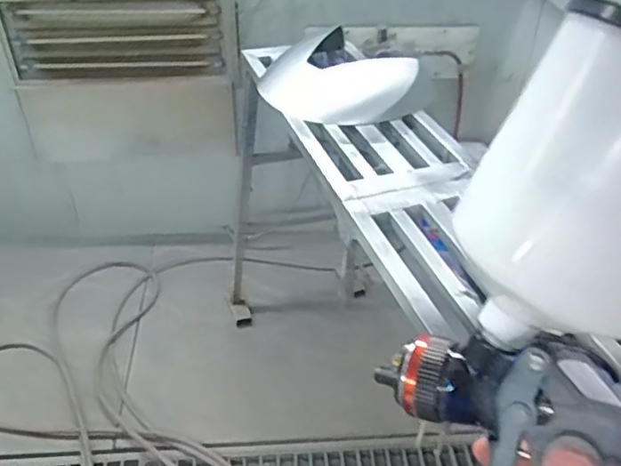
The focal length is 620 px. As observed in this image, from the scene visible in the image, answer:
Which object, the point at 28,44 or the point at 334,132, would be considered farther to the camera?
the point at 28,44

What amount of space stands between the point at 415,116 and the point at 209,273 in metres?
1.001

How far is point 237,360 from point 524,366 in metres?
1.860

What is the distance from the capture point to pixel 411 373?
0.883 feet

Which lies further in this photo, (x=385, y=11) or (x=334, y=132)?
(x=385, y=11)

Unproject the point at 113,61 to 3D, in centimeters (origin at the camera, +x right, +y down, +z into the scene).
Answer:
(-56.7, -49.2, 178.2)

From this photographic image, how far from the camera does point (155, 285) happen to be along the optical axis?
2.027m

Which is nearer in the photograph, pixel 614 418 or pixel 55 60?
pixel 614 418

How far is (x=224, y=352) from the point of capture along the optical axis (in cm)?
204.4

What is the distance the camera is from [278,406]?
2.016 metres

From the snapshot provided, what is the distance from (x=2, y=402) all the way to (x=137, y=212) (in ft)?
2.422

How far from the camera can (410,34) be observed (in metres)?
1.836

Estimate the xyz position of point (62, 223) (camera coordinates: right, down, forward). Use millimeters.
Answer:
(-828, -31, 2070)

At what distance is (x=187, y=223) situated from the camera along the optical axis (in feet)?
7.293

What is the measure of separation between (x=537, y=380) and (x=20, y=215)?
79.99 inches

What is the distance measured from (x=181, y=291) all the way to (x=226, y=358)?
268mm

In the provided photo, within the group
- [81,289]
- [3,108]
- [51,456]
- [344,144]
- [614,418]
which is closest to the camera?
[614,418]

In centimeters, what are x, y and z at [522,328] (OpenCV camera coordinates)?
(8.4, 3.8, 24.6)

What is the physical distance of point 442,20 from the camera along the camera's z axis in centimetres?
187.1

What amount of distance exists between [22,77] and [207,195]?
0.725m

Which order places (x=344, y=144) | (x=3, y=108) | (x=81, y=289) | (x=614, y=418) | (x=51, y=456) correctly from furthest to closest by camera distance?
(x=81, y=289) > (x=3, y=108) > (x=51, y=456) > (x=344, y=144) > (x=614, y=418)

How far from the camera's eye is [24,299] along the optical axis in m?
1.975

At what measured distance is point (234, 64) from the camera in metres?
1.771
